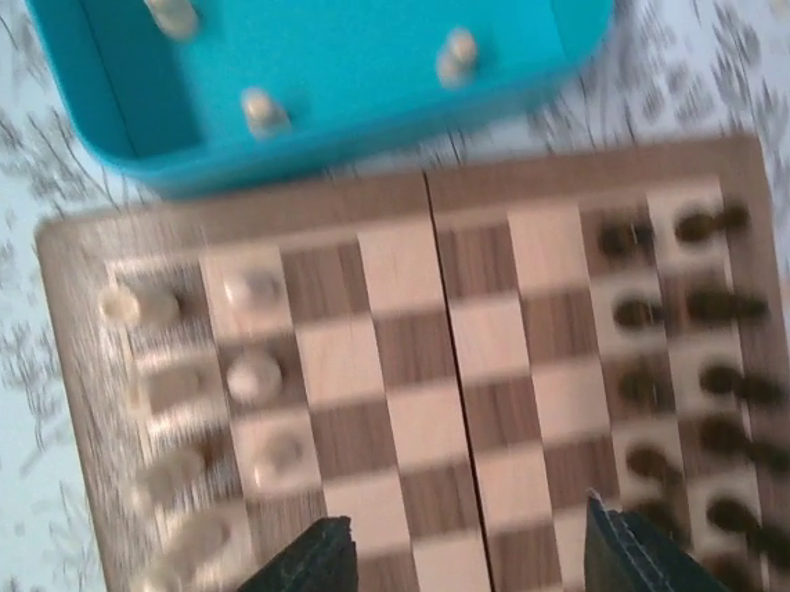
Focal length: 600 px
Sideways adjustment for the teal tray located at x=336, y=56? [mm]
63 millimetres to the left

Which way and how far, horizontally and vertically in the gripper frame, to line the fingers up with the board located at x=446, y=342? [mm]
16 millimetres to the left, 30 millimetres down

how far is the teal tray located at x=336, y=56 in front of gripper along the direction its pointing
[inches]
7.8 inches

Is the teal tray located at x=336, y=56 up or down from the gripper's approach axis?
up

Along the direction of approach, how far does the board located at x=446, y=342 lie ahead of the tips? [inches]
5.4 inches

